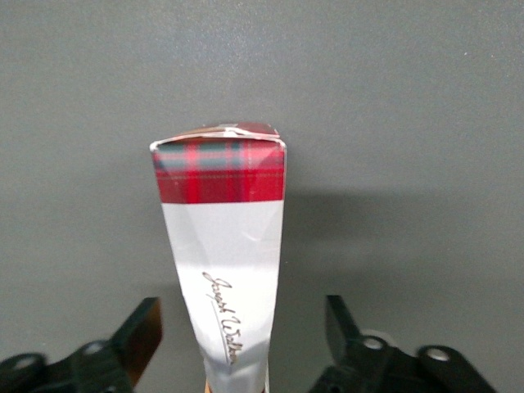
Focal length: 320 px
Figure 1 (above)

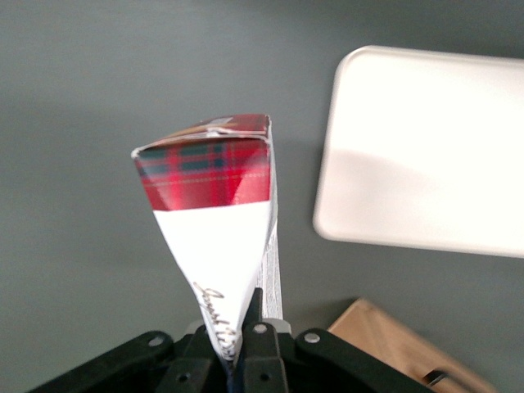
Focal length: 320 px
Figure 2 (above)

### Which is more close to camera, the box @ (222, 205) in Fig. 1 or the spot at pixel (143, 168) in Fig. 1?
the box @ (222, 205) in Fig. 1

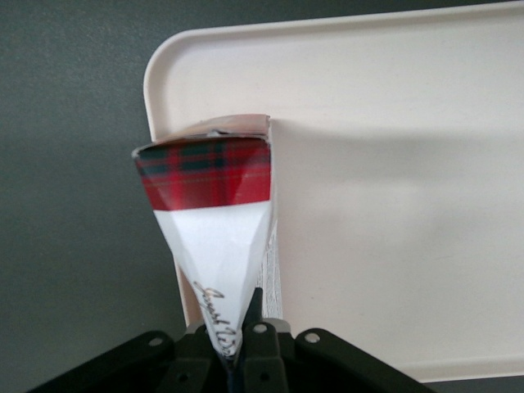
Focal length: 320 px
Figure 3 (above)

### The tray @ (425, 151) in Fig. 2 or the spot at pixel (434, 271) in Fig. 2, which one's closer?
the tray @ (425, 151) in Fig. 2

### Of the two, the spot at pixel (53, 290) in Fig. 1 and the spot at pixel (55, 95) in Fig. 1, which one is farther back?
the spot at pixel (53, 290) in Fig. 1

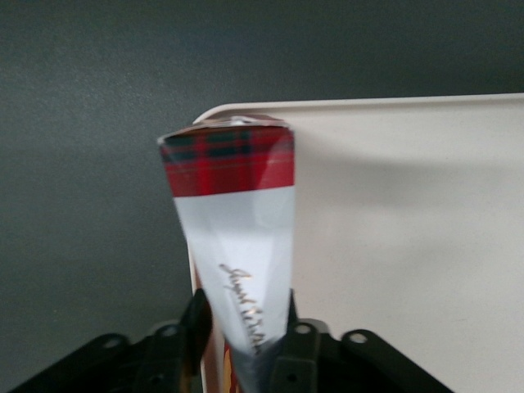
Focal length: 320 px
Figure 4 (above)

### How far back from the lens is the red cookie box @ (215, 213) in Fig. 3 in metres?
0.089 m

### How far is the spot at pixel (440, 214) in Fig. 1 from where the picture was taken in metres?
0.205 m

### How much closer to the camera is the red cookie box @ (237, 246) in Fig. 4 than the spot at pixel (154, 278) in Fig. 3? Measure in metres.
0.124 m

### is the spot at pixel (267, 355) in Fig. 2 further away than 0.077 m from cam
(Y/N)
Y

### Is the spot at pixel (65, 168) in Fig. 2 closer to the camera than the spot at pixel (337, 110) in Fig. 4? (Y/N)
N

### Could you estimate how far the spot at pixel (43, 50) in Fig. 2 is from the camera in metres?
0.413 m

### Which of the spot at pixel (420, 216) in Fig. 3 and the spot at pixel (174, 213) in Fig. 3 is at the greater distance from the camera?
the spot at pixel (420, 216) in Fig. 3

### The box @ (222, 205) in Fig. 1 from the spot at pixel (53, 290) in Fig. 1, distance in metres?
0.195 m

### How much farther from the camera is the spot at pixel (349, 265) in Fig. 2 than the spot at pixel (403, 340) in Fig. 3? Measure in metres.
0.255 m

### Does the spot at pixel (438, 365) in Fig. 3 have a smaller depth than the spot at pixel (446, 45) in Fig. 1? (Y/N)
N

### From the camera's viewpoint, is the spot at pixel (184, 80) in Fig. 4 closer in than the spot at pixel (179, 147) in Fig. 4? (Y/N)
N

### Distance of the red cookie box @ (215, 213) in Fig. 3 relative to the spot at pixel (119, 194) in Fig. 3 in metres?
0.157 m

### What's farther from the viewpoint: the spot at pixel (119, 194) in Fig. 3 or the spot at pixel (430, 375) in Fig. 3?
the spot at pixel (430, 375) in Fig. 3

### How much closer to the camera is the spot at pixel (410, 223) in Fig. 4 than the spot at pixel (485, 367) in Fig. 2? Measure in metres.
0.347 m

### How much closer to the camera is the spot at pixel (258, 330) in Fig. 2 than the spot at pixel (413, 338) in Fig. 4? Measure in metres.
0.122 m

